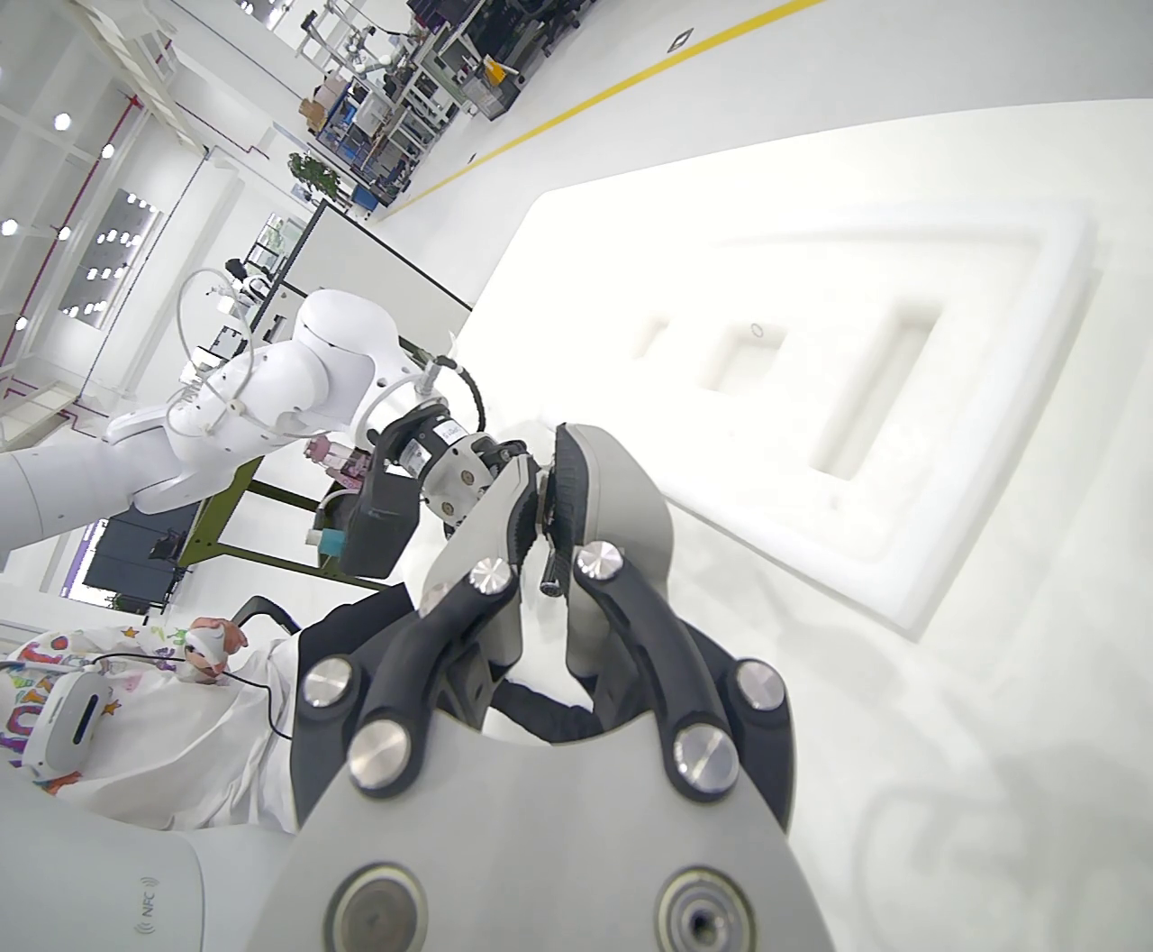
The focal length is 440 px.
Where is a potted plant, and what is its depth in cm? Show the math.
Location: (311, 172)
Endpoints: (288, 160), (340, 188)
Size in the image = √((340 - 288)² + (188 - 160)²) = 59 px
Actual size ≈ 66.2 cm
Distance = focal length × actual size / size in the image = 440 × 66.2 / 59 = 493.7 cm
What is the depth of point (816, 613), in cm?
23.0
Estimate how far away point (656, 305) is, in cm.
36.0
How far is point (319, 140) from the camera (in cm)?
495.7
